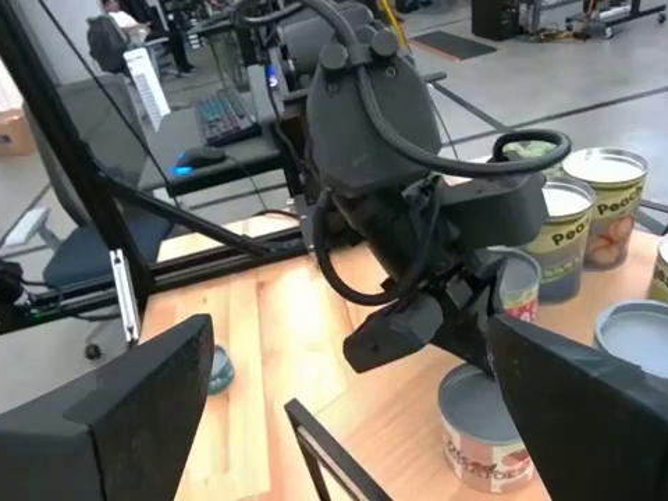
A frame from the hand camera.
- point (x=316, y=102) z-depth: 8in
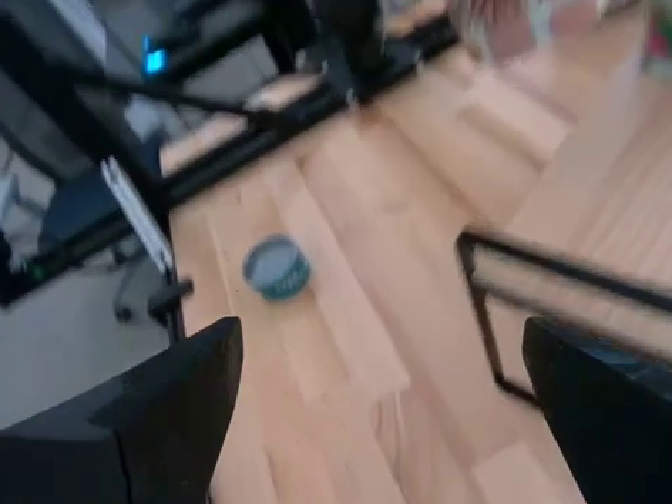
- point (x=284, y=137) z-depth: 26in
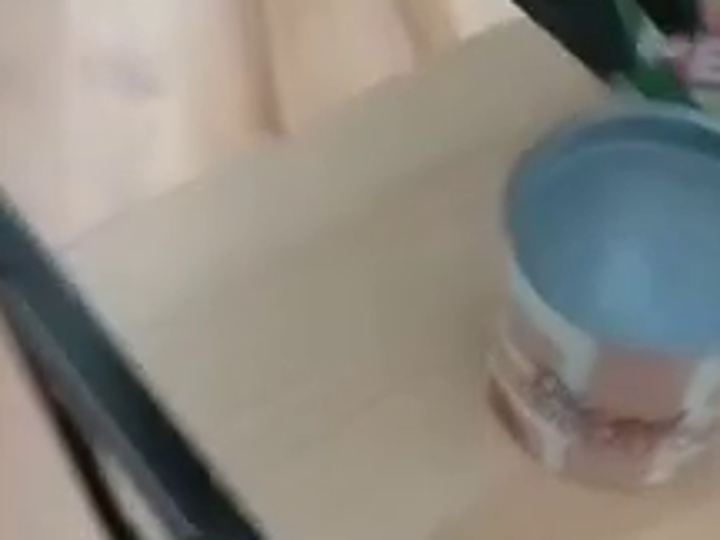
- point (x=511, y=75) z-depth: 13in
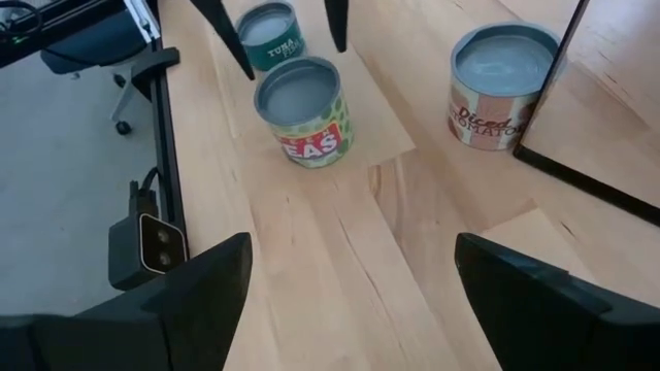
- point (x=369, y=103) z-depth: 11in
